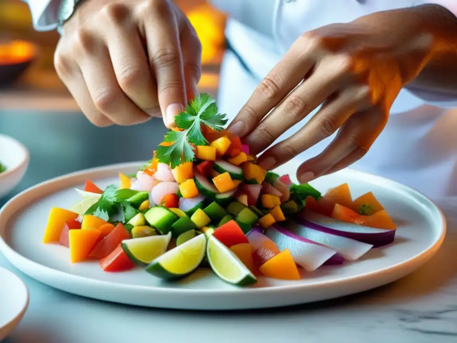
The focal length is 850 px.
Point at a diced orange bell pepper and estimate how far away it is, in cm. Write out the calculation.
Pixel: (57, 224)
Opposite edges: (44, 243), (67, 209)
Size in the image = √((67 − 44)² + (243 − 209)²) = 41 px
Actual size ≈ 2.9 cm
Depth = focal length × actual size ÷ size in the image = 850 × 2.9 ÷ 41 = 60.1 cm
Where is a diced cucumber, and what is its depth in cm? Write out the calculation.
Pixel: (160, 218)
Opposite edges: (146, 212), (172, 223)
Size in the image = √((172 − 146)² + (223 − 212)²) = 28 px
Actual size ≈ 1.9 cm
Depth = focal length × actual size ÷ size in the image = 850 × 1.9 ÷ 28 = 57.7 cm
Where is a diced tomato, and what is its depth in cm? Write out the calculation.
Pixel: (110, 242)
Opposite edges: (90, 257), (125, 229)
Size in the image = √((125 − 90)² + (257 − 229)²) = 45 px
Actual size ≈ 3.0 cm
Depth = focal length × actual size ÷ size in the image = 850 × 3.0 ÷ 45 = 56.7 cm
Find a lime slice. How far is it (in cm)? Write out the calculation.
Pixel: (179, 259)
Opposite edges: (152, 274), (205, 244)
Size in the image = √((205 − 152)² + (274 − 244)²) = 61 px
Actual size ≈ 3.8 cm
Depth = focal length × actual size ÷ size in the image = 850 × 3.8 ÷ 61 = 53.0 cm
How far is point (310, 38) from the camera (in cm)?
58.8
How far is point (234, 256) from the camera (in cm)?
53.4
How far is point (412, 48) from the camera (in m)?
0.618
